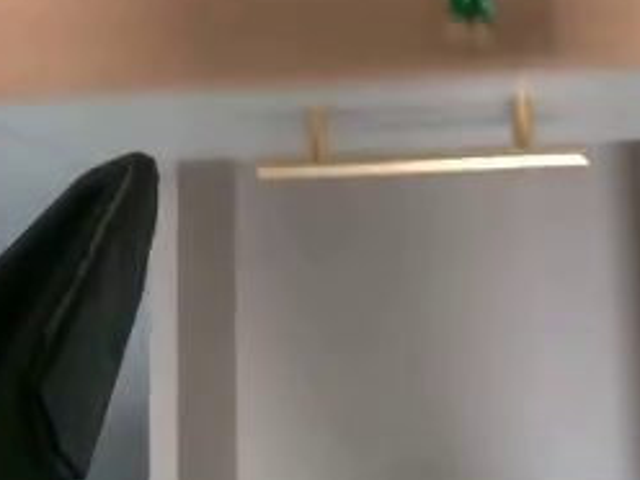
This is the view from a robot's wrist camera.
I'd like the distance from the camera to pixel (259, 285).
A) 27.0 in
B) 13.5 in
A) 27.0 in
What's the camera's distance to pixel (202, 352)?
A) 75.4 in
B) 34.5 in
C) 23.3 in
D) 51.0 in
C) 23.3 in
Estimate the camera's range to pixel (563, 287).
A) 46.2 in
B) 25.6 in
B) 25.6 in
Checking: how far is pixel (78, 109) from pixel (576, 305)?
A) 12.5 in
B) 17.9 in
B) 17.9 in
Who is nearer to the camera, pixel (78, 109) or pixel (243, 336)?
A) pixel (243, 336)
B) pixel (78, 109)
B) pixel (78, 109)
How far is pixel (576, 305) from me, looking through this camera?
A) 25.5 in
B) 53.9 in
A) 25.5 in
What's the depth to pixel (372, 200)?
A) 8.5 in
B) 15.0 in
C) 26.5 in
C) 26.5 in
